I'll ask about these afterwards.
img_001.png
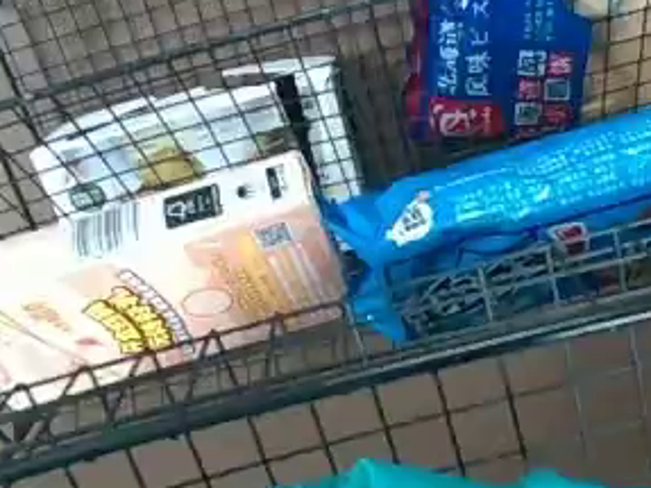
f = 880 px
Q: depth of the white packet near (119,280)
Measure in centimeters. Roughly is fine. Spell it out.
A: Thirty-three centimetres.
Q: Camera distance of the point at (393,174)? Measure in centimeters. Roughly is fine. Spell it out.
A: Fifty-one centimetres.
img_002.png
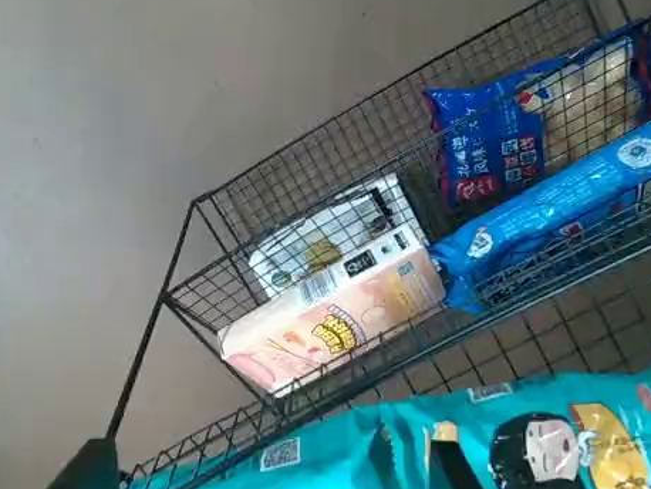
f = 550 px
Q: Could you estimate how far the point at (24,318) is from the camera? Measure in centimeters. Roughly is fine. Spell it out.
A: Sixty centimetres.
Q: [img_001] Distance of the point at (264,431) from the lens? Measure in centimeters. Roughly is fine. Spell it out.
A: Fifty-six centimetres.
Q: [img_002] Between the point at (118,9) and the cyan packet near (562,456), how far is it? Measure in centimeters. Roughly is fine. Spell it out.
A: Fifty-four centimetres.
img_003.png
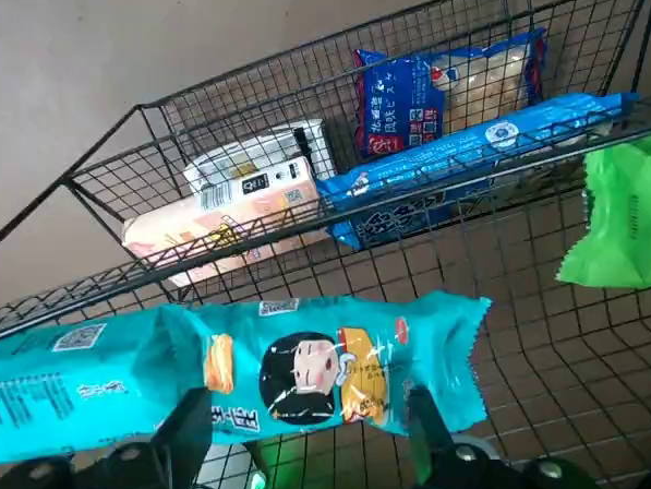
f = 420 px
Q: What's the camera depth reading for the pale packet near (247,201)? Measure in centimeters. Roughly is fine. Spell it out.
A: Thirty-two centimetres.
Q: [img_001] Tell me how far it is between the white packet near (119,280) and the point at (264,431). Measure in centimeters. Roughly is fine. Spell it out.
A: Twenty-six centimetres.
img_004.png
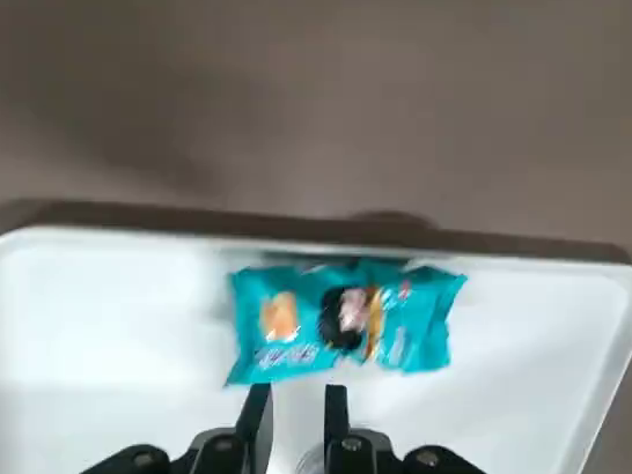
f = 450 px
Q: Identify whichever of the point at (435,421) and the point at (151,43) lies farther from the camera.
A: The point at (435,421).
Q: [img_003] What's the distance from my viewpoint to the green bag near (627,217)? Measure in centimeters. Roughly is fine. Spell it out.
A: Fourteen centimetres.
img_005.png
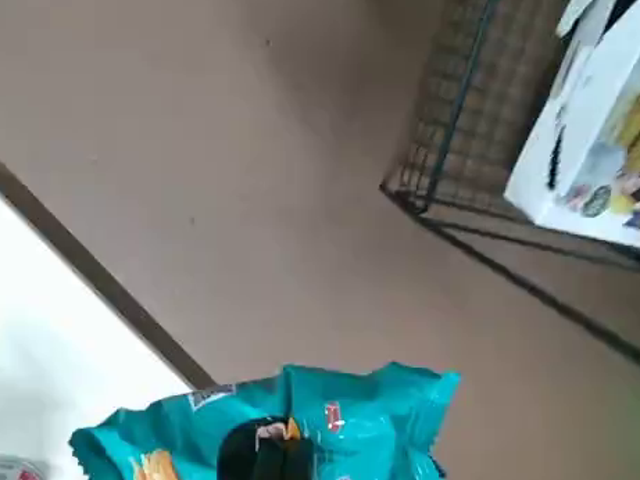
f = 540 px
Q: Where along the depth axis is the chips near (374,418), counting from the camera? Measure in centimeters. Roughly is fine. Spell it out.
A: Fifteen centimetres.
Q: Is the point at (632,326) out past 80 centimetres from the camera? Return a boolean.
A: False
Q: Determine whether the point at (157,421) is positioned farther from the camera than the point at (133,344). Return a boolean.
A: False
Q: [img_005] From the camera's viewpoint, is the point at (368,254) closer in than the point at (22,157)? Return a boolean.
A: False
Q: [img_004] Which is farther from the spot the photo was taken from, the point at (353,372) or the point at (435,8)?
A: The point at (353,372).
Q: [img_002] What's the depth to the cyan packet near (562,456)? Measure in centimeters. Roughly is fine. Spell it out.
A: Seventeen centimetres.
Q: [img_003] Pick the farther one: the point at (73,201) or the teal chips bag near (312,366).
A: The point at (73,201).
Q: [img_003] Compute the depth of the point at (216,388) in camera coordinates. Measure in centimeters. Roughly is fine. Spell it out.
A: Fifteen centimetres.
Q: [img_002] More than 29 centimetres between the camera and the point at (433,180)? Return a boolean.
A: True
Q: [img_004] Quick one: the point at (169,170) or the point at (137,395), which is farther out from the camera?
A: The point at (137,395).
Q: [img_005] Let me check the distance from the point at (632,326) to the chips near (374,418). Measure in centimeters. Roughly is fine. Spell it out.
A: Thirty-three centimetres.
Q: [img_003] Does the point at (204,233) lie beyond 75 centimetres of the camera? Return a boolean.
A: False
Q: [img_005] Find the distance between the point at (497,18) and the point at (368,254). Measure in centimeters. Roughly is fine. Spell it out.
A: Fifteen centimetres.
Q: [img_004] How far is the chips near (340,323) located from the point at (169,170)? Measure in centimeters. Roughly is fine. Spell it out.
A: Ten centimetres.
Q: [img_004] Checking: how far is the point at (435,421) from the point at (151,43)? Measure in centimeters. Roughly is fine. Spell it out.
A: Twenty-seven centimetres.
